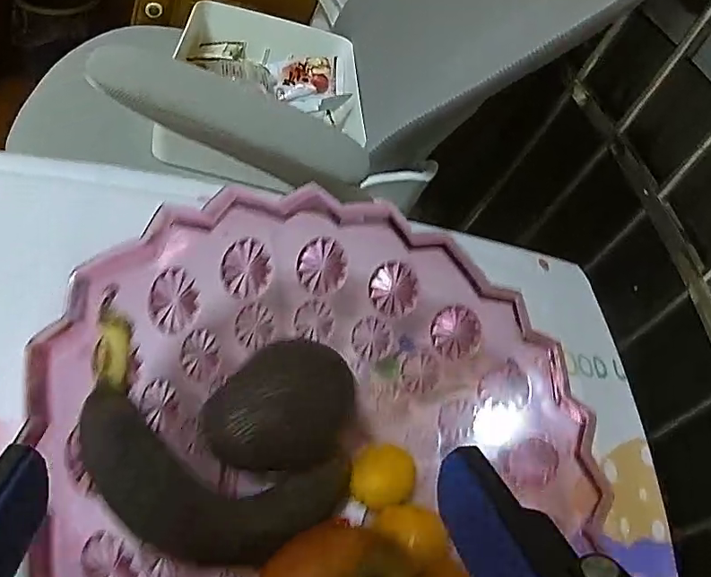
(1) The point at (87, 217) and the point at (542, 188): which is further from the camera? Format: JSON
Solution: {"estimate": "point at (542, 188)"}
(2) In terms of distance to the camera, which is greater: the point at (515, 384) or the point at (576, 546)? Format: JSON
Solution: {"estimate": "point at (515, 384)"}
(3) Are the camera and the point at (306, 281) separated by more than 40 cm? Format: JSON
Solution: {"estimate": false}
(4) From where this photo was taken, how far away is the point at (657, 109)? (Unit: centimeters) Format: JSON
Solution: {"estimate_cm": 59.6}
(5) I want to know how far the point at (415, 468) is from the camera. (Unit: centimeters) Format: JSON
Solution: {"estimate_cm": 26.3}
